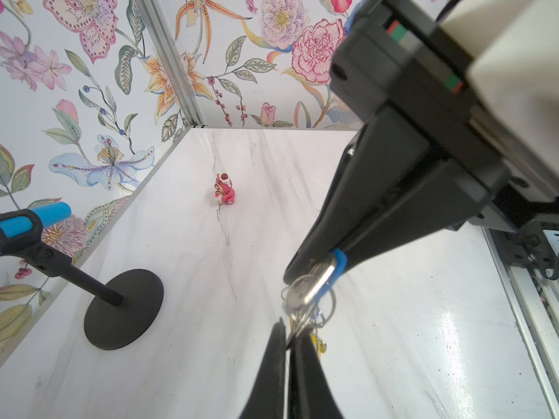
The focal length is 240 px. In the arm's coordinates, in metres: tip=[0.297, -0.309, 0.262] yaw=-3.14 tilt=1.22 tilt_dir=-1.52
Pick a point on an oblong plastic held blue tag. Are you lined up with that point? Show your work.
Oblong plastic held blue tag: at (339, 258)
Spot straight below the gripper: (315, 405)
Offset right in the picture ≈ 0.023 m
Offset up in the picture ≈ 0.019 m
Picture right, in the arm's axes = (cos(yaw), sin(yaw)) = (cos(-3.14), sin(-3.14)) = (-1.000, -0.002)
Picture up, in the arm's axes = (-sin(yaw), cos(yaw)) = (0.002, -1.000)
Move = offset right × picture right + offset up × picture up = 0.023 × (-1.000, -0.002) + 0.019 × (0.002, -1.000) = (-0.023, -0.019) m
Target = tip + move = (0.297, -0.309) + (-0.023, -0.019) = (0.274, -0.328) m
Length of the move = √((-0.023)² + (-0.019)²) = 0.030 m
Lined up (within 0.02 m)? 0.030 ≥ 0.02, so no
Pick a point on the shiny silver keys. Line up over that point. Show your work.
Shiny silver keys: at (316, 280)
Spot straight below the gripper: (315, 405)
Offset right in the picture ≈ 0.013 m
Offset up in the picture ≈ 0.013 m
Picture right, in the arm's axes = (cos(yaw), sin(yaw)) = (cos(-3.14), sin(-3.14)) = (-1.000, -0.002)
Picture up, in the arm's axes = (-sin(yaw), cos(yaw)) = (0.002, -1.000)
Move = offset right × picture right + offset up × picture up = 0.013 × (-1.000, -0.002) + 0.013 × (0.002, -1.000) = (-0.013, -0.013) m
Target = tip + move = (0.297, -0.309) + (-0.013, -0.013) = (0.284, -0.322) m
Length of the move = √((-0.013)² + (-0.013)²) = 0.018 m
Lined up already (within 0.02 m)? 0.018 < 0.02, so yes
